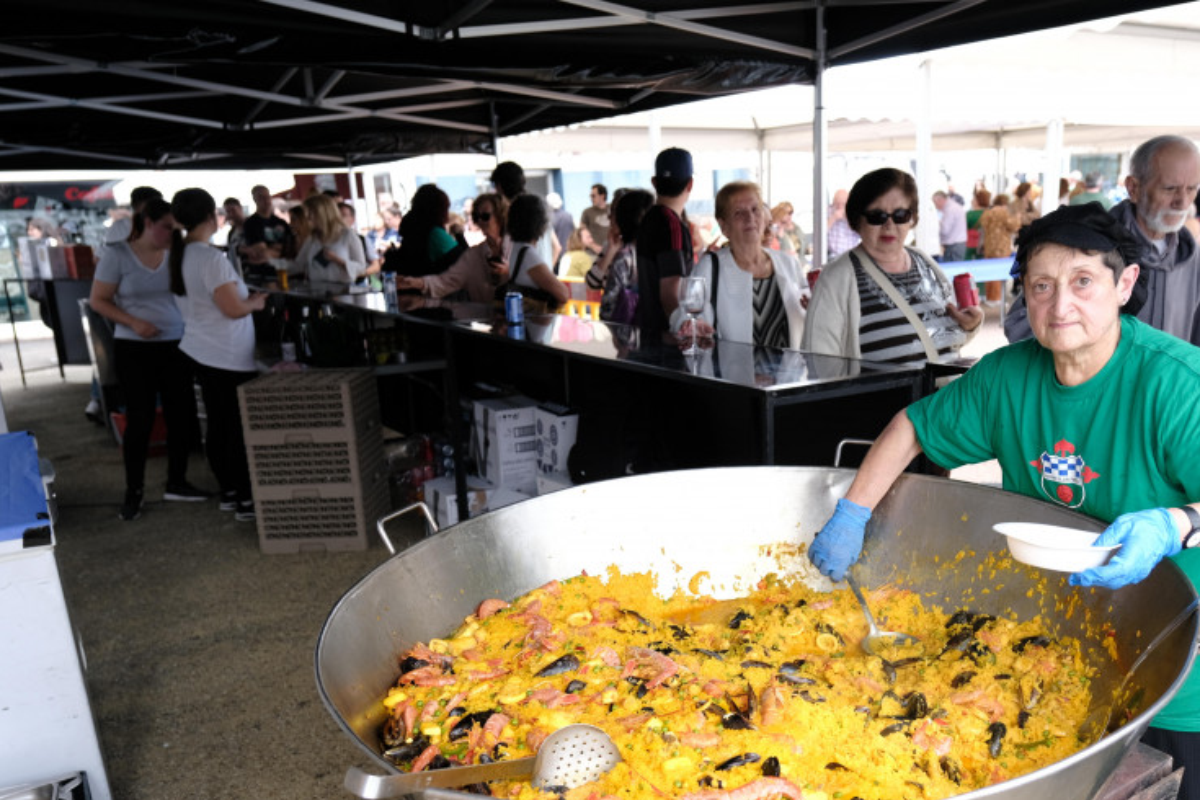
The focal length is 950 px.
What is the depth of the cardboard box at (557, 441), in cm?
458.6
